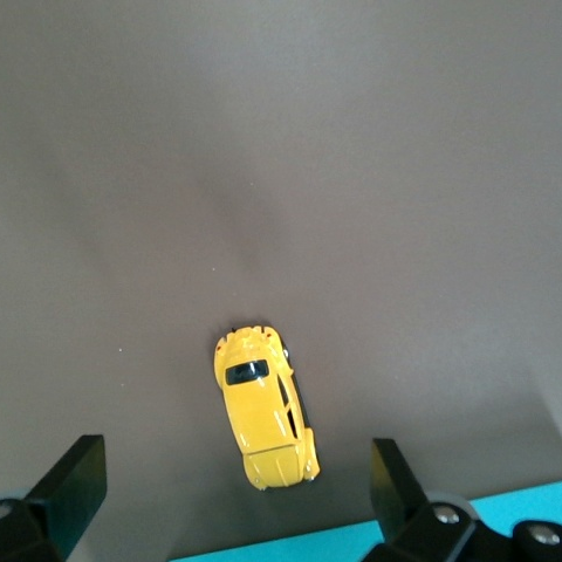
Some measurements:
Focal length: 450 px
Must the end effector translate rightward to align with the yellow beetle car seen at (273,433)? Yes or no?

Yes

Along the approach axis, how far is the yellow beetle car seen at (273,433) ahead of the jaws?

~10.1 centimeters

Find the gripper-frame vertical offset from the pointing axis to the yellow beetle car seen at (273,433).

Down: 4.2 centimeters

